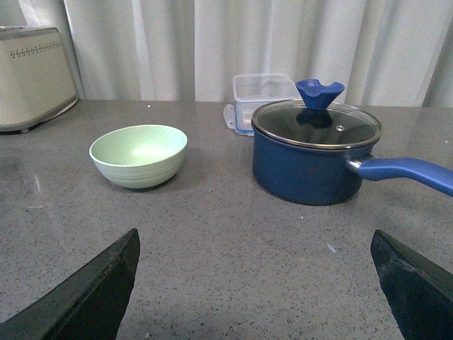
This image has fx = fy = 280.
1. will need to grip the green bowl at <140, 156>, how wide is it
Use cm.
12.1
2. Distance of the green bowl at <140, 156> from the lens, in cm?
44.8
